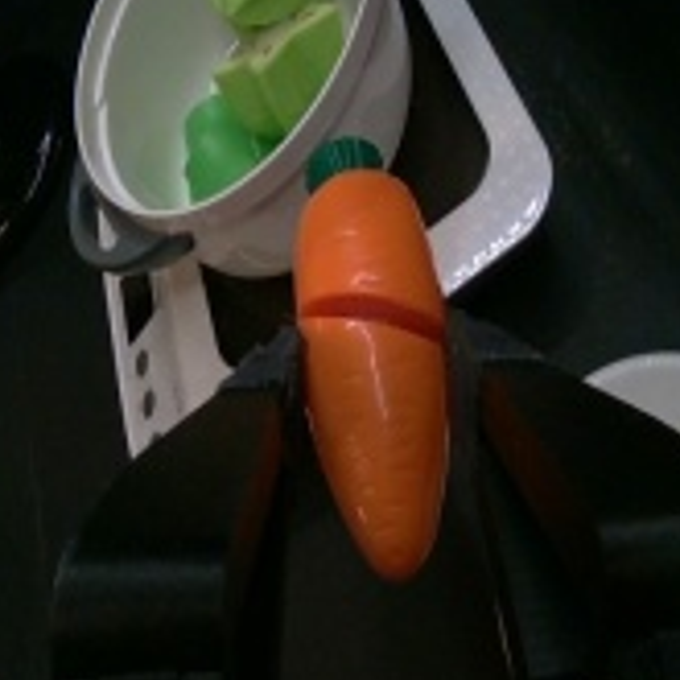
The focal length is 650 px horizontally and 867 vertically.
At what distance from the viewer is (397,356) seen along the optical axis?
13.0 centimetres

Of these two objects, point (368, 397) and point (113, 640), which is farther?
point (368, 397)

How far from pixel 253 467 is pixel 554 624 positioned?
5.5 cm

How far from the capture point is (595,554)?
0.076 meters

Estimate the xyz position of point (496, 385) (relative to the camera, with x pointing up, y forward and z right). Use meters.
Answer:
(-0.006, 0.108, 0.026)

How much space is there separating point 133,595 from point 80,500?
247mm

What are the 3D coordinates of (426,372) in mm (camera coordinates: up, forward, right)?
(-5, 131, 17)

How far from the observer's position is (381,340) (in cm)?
13.1

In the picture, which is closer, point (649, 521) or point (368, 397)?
point (649, 521)

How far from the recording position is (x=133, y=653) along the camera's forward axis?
0.073 meters

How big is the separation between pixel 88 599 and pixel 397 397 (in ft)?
0.224

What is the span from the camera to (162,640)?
0.073m

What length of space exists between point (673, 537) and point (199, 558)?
5.3 cm

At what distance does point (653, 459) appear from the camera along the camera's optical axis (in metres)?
0.084

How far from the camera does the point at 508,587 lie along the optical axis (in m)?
0.112

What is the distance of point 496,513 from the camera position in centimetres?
11.9

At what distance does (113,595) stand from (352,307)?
0.072 metres

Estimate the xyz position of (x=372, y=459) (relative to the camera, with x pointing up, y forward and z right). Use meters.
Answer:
(-0.017, 0.125, 0.006)

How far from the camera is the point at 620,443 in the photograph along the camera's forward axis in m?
0.088

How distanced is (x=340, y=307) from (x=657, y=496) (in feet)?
0.233
